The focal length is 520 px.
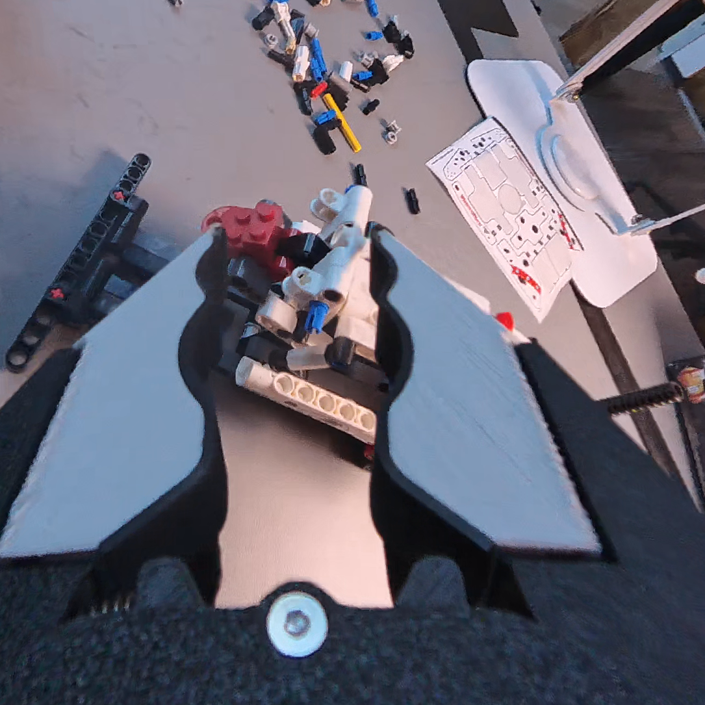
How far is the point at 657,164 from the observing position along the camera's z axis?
2.677 m

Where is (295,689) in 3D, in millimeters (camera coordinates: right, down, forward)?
(-6, 30, 52)

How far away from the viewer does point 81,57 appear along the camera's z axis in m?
0.211

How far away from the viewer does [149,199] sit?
8.54 inches

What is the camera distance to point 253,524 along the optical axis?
0.213 metres

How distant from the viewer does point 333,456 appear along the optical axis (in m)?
0.244

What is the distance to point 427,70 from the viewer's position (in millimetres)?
380

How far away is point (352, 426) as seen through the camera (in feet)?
0.607

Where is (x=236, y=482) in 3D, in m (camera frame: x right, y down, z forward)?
(-0.048, 0.050, 0.213)

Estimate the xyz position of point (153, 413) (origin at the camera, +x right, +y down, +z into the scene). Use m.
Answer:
(-0.031, 0.009, 0.079)

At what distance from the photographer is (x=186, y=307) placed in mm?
100

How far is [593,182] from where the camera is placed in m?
0.465
